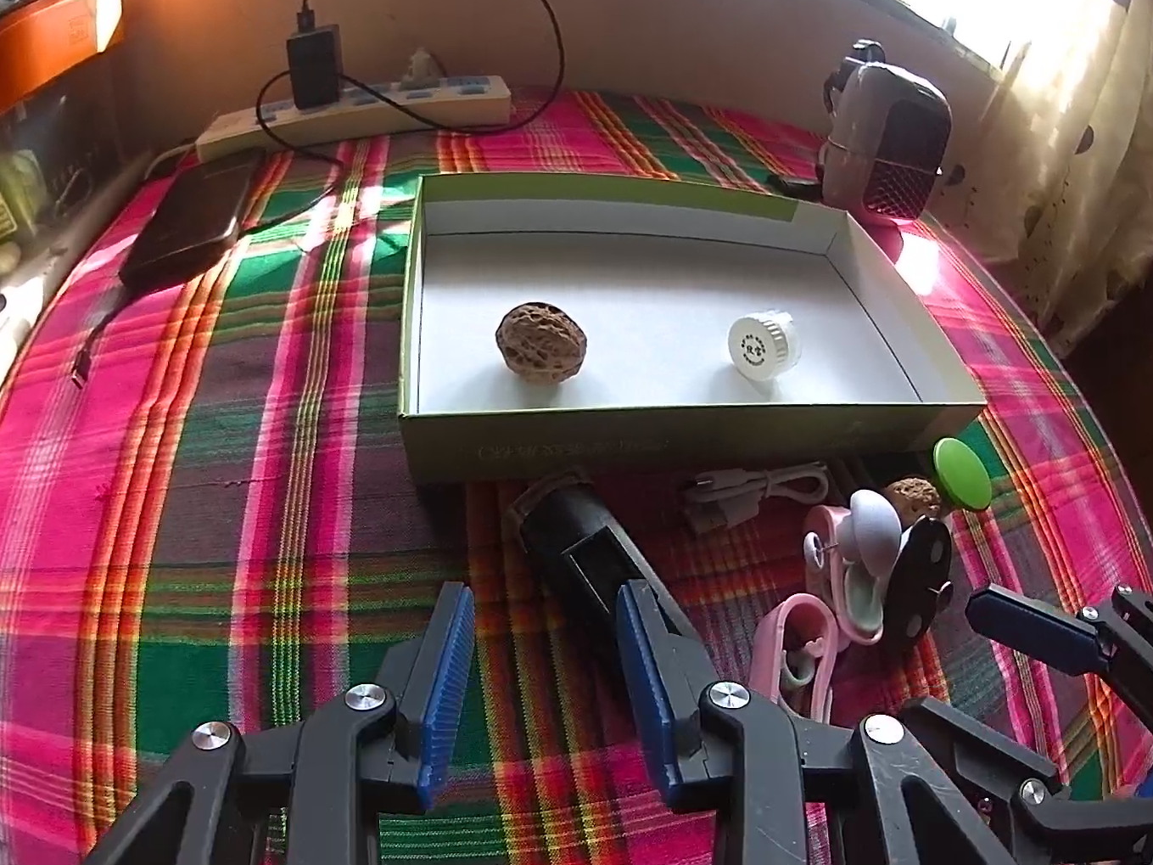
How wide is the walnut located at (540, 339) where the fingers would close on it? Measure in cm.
Around 3.1cm.
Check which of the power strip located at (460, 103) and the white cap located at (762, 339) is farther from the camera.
The power strip.
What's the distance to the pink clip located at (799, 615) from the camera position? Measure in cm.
Around 13.4cm.
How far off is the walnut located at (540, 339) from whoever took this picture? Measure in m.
Around 0.170m.
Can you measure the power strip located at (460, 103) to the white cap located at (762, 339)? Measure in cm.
Around 30.0cm.
